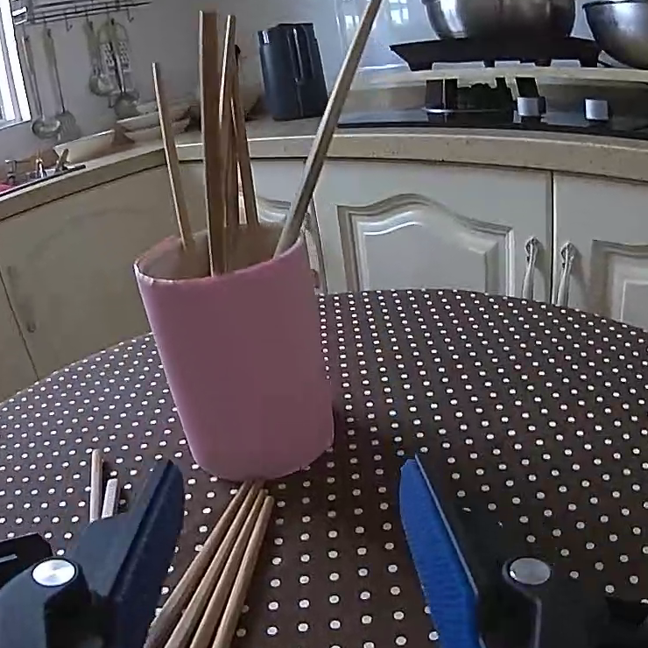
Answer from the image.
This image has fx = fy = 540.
Question: With the gripper fingers opening to 5.9 centimetres, is the pink cup seen at (237, 340) too wide to fit between them?
Answer: Yep

Question: To drag the pink cup seen at (237, 340) across to the chopstick seen at (320, 158), does it go up or down in the image?
Answer: Up

